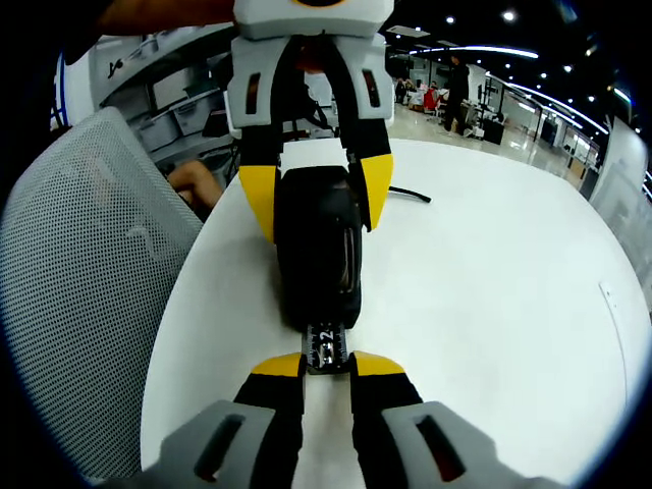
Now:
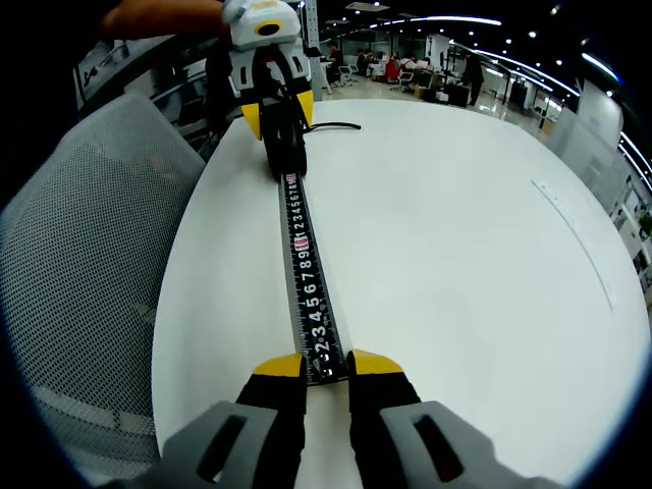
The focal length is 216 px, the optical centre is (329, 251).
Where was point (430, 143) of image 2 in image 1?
[514, 235]
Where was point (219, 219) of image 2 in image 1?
[207, 375]
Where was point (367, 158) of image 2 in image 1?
[447, 276]
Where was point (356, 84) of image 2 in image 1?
hidden
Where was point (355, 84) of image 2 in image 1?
hidden
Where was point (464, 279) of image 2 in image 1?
out of view
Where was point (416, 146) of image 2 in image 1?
[501, 244]
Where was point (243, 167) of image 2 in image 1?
[251, 259]
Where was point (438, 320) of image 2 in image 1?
out of view
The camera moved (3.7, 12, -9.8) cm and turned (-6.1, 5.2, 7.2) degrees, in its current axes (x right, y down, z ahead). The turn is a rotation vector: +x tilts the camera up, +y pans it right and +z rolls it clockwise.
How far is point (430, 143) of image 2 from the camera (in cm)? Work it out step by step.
Same point in image 1: (514, 235)
Lens distortion: too large to triangulate
Depth ≈ 31.6 cm
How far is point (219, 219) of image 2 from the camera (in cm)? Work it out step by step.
Same point in image 1: (207, 375)
Lens distortion: too large to triangulate
Depth ≈ 21.3 cm
